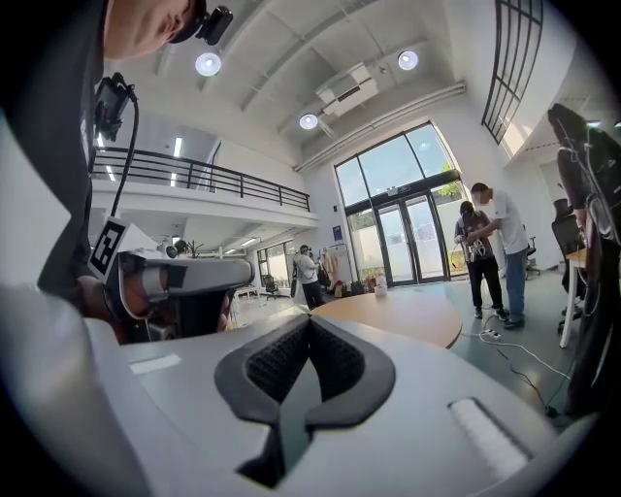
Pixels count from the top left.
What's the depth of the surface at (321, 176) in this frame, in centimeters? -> 475
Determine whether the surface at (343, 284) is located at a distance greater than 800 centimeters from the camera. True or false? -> False
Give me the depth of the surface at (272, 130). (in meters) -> 4.20
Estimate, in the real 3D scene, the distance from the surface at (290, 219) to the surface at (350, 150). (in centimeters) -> 283
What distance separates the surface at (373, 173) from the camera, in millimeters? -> 3918
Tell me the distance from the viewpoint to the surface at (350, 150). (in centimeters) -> 402
